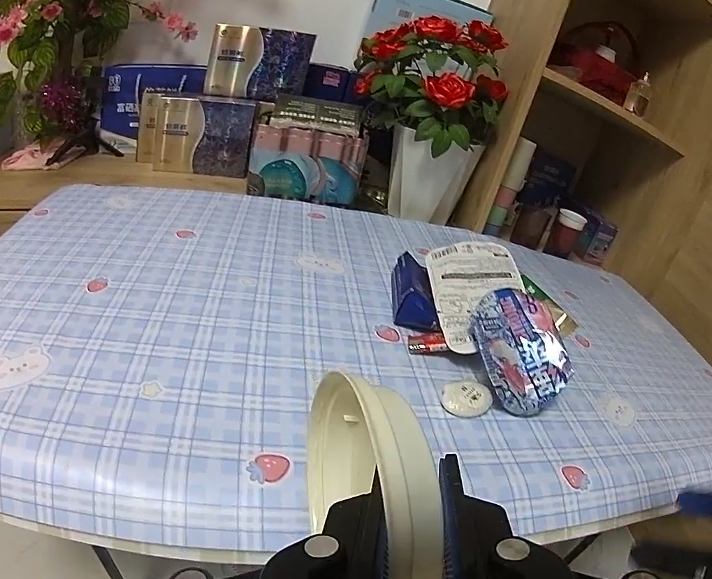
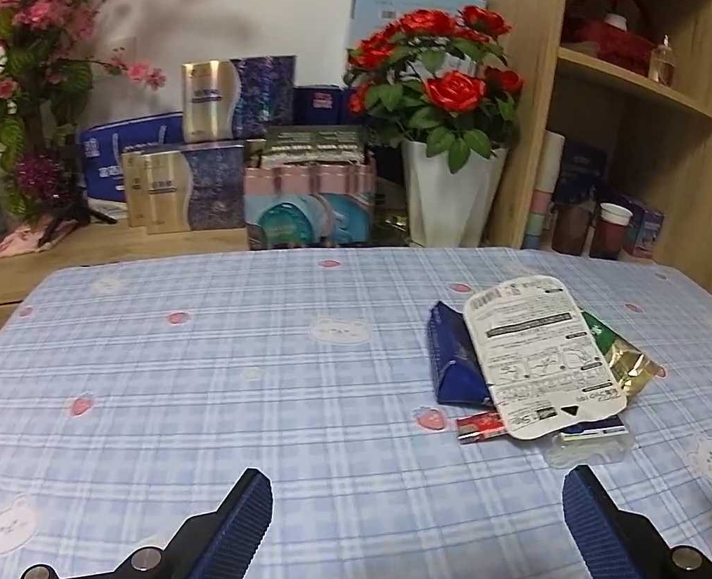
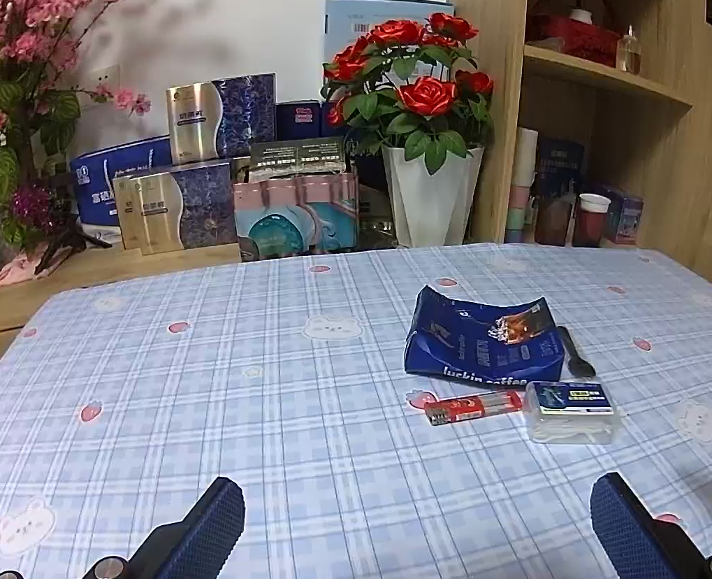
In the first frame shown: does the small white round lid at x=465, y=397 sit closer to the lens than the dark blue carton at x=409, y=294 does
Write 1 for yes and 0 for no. 1
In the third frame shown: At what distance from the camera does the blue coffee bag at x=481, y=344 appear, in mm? Around 415 millimetres.
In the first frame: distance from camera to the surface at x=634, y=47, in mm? Around 843 millimetres.
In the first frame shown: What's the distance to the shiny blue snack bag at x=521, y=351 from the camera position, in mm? Around 387 millimetres.
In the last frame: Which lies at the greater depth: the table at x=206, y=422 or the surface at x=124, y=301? The surface at x=124, y=301.
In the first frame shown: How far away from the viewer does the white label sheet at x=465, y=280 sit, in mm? Around 475 millimetres.
